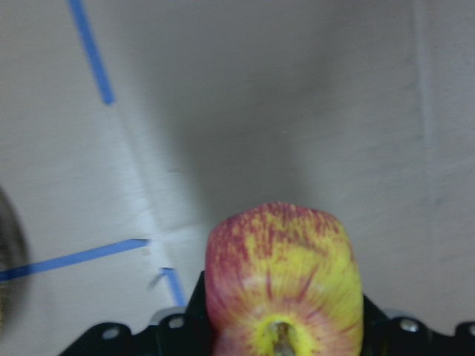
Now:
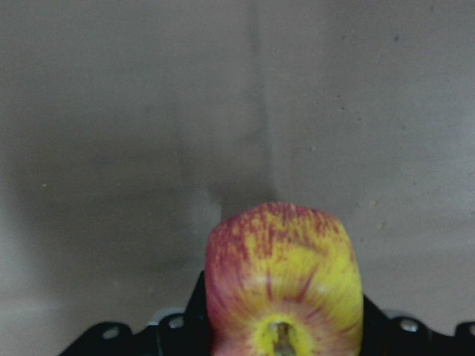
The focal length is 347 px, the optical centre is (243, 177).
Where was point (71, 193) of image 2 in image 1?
[337, 120]
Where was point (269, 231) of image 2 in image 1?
moved
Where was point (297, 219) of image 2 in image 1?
moved
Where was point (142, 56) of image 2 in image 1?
[381, 34]
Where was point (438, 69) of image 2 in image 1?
out of view
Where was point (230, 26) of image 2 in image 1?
[429, 10]
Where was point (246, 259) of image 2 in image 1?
moved
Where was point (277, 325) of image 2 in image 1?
moved
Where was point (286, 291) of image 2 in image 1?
moved
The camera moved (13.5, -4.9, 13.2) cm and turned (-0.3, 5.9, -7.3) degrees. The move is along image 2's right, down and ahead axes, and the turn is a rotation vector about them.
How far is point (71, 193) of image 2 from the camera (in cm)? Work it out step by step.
Same point in image 1: (337, 120)
Lens distortion: small
Corrected for the turn = (337, 120) rotated by (0.3, -5.9, 7.3) degrees = (306, 129)
Parallax in x = 306 - 71 = 235 px
Pixels from centre = 306 - 243 = 63 px
Depth = (focal length · move right - pixels from centre · move ahead) / parallax = (347 · 13.5 - 63 · 13.2) / 235 = (4684.5 - 831.6) / 235 = 3852.9 / 235 = 16.4 cm
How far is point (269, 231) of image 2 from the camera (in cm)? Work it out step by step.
Same point in image 1: it moved, so can't triangulate
Depth by eye ≈ 12.0 cm
